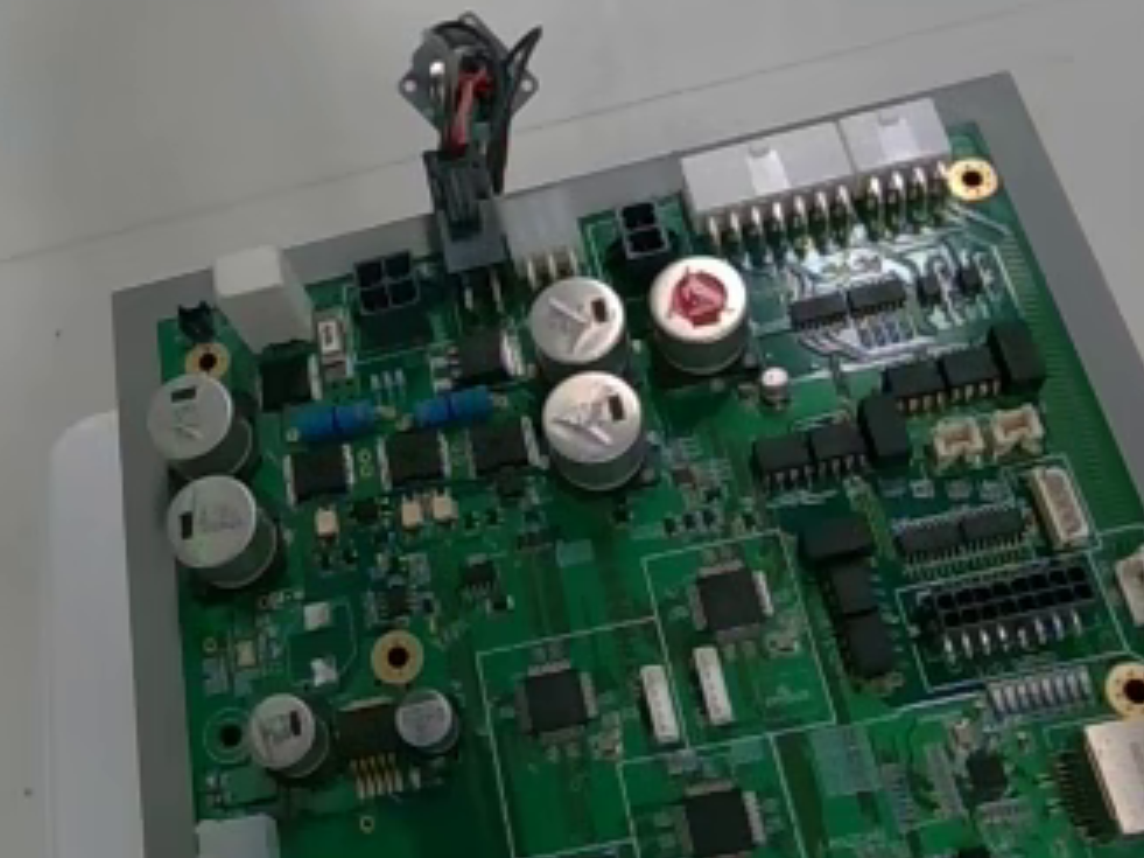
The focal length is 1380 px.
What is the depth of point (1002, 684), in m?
0.227
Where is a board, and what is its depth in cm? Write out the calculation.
Location: (718, 698)
Edge pixels: (182, 668), (1134, 489)
Size in pixels = sqrt((1134 - 182)^2 + (668 - 489)^2) = 969 px
Physical size ≈ 17.4 cm
Distance from the camera = focal length * physical size / size in pixels = 1380 * 17.4 / 969 = 24.8 cm
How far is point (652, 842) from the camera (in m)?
0.230
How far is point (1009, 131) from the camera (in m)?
0.271
